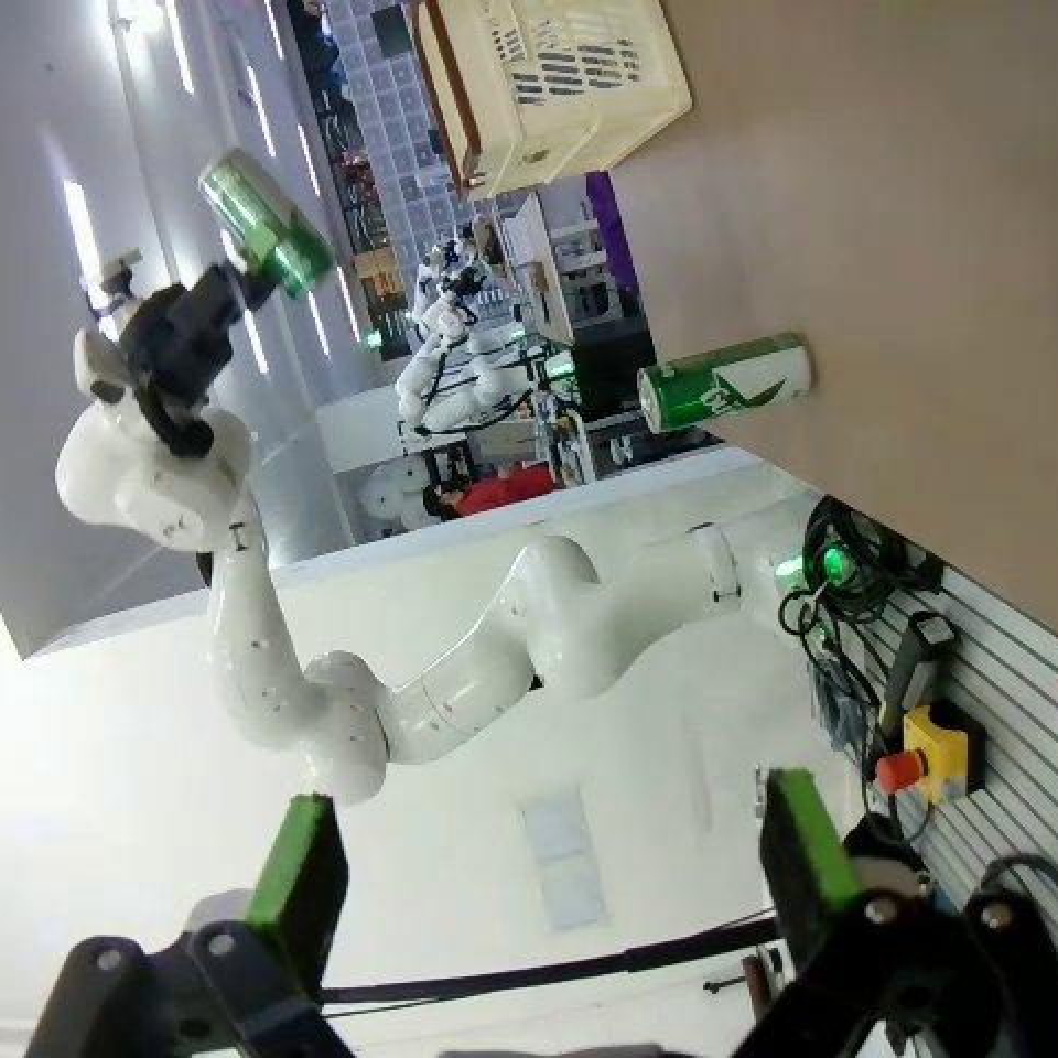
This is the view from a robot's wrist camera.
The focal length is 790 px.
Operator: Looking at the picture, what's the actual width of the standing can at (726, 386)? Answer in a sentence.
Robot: I'd say 5.1 cm.
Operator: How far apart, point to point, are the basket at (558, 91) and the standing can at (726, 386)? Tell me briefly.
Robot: Estimated: 30.0 cm.
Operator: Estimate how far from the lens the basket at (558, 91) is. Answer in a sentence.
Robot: It's roughly 60.9 cm from the lens.
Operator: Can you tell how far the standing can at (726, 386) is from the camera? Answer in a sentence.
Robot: It's roughly 57.4 cm from the lens.
